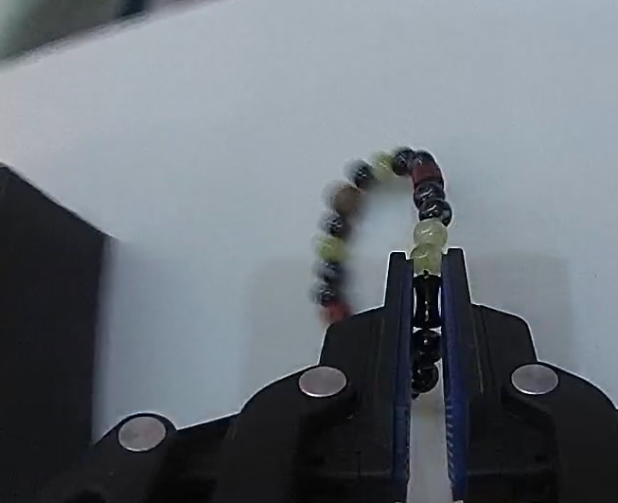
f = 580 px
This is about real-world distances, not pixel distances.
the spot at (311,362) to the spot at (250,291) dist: 3.1 cm
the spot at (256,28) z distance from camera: 22.1 cm
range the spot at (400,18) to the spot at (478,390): 15.5 cm
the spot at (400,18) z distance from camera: 19.6 cm
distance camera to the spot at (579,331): 14.2 cm
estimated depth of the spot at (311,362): 16.9 cm
